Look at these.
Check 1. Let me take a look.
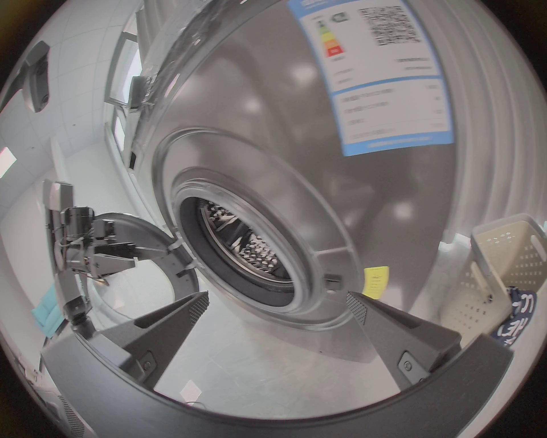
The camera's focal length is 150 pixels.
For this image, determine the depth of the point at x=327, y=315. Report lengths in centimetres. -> 20.5
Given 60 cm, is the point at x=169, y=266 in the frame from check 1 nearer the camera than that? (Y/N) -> Y.
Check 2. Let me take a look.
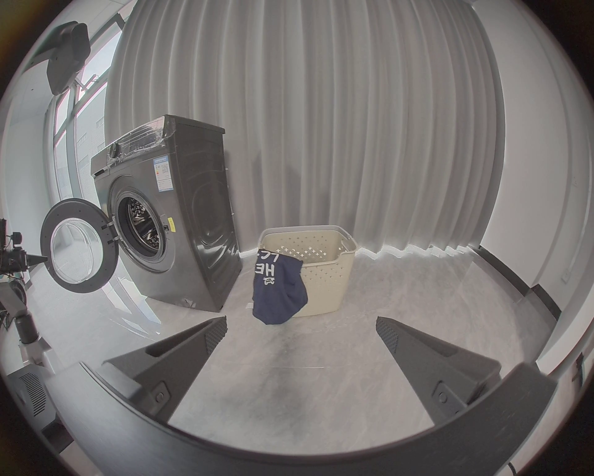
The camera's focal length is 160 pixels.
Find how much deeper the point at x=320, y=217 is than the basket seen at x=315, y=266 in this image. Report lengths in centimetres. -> 49.1
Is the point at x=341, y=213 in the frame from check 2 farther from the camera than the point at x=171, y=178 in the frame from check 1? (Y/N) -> Y.
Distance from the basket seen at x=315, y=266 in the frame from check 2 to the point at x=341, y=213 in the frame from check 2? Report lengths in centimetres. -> 57.7
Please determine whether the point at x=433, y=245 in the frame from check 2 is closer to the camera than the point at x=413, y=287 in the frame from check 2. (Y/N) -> N.
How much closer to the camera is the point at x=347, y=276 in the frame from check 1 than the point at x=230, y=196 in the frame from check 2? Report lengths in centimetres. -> 82.5
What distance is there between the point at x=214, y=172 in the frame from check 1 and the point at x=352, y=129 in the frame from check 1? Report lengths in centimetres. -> 14.0
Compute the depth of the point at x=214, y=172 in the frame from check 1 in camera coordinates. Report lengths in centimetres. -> 15.6
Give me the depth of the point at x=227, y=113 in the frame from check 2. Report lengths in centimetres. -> 74.0
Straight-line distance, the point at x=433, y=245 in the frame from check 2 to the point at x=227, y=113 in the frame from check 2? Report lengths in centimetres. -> 182.4
